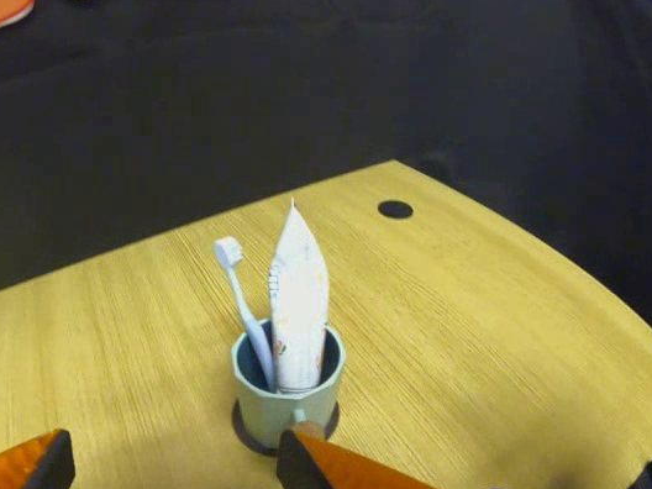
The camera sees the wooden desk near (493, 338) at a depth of 0.445 m.
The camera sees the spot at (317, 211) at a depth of 0.650 m.
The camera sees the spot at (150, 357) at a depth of 0.399 m.
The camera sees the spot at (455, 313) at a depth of 0.483 m.
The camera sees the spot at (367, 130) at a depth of 0.682 m.
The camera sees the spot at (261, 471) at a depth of 0.298 m.
